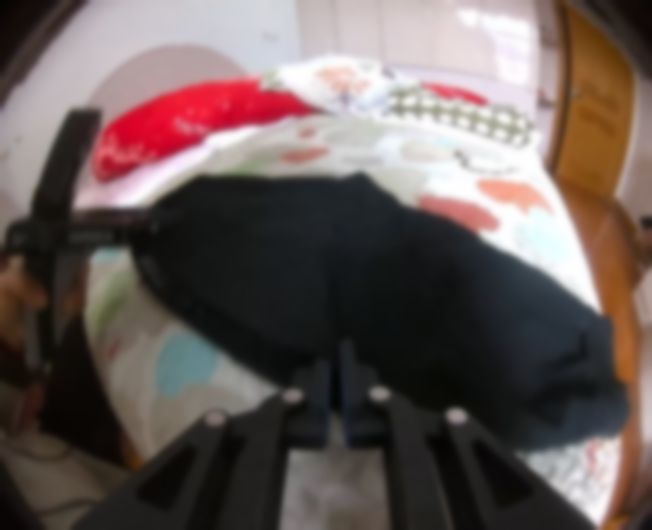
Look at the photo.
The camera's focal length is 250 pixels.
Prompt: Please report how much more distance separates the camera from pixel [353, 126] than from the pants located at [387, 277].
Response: approx. 320 millimeters

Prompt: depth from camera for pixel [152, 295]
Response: approx. 199 millimeters

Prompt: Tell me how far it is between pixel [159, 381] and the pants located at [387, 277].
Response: approx. 179 millimeters

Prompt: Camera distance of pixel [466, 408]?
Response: approx. 107 millimeters

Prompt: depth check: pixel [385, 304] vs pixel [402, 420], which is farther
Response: pixel [385, 304]

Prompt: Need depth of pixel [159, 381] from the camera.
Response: approx. 137 millimeters

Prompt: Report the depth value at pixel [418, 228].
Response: approx. 200 millimeters

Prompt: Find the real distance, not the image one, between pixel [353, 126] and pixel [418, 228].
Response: approx. 420 millimeters

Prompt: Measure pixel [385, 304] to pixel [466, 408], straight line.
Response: approx. 81 millimeters

